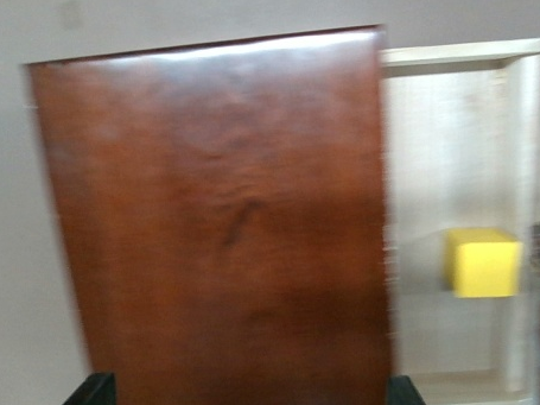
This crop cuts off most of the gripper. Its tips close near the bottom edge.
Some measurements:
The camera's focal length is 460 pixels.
[request] Estimate how much forward motion is left before the fingertips come level with the yellow block near (482, 257).
[reply] It's 0.223 meters.
[request] If the end effector should aim straight at the yellow block near (482, 257), what in-plane move is needed?
[reply] That's 0.179 meters to the right and 0.005 meters up.
